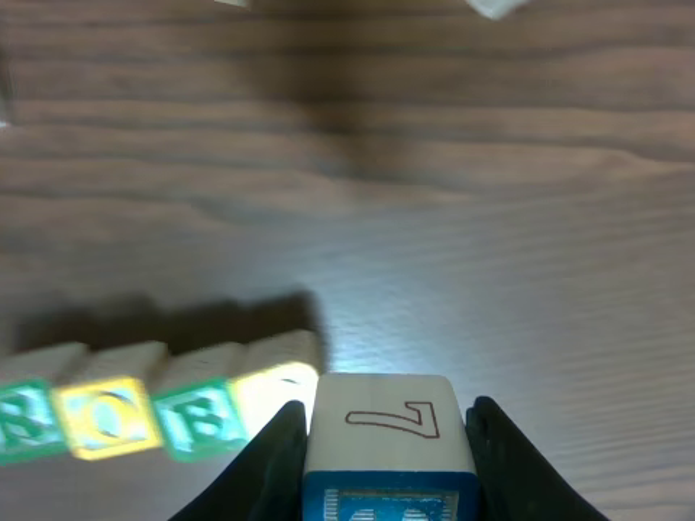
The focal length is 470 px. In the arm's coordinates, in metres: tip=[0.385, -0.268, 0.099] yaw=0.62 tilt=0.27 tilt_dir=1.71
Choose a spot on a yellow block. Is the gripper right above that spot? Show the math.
Yellow block: at (104, 407)
Spot straight below the gripper: (375, 427)
Offset right in the image ~ -0.088 m
Offset up in the image ~ -0.034 m (as if seen from straight overhead; perspective puts the point's pixel above the landing spot)
Image right, in the arm's axes = (cos(yaw), sin(yaw)) = (cos(0.62), sin(0.62)) = (0.814, 0.581)
Image up, in the arm's axes = (-sin(yaw), cos(yaw)) = (-0.581, 0.814)
Move = offset right * image right + offset up * image up = -0.088 * (0.814, 0.581) + (-0.034) * (-0.581, 0.814) = (-0.052, -0.079) m
Goal = tip + move = (0.385, -0.268) + (-0.052, -0.079) = (0.333, -0.347) m
Length of the move = sqrt((-0.052)**2 + (-0.079)**2) = 0.095 m
Lined up (within 0.02 m)? 0.095 >= 0.02, so no
